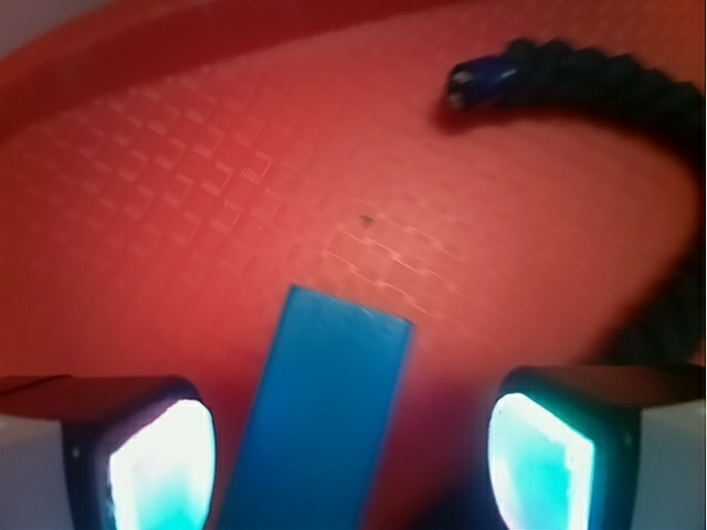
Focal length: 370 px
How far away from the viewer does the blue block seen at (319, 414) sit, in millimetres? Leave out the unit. 80
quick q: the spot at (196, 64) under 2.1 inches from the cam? no
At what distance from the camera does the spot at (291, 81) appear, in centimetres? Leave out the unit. 10.2
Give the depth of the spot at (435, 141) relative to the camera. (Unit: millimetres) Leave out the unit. 98
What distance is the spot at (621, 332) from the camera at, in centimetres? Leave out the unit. 8.7
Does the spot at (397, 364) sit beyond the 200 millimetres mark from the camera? no
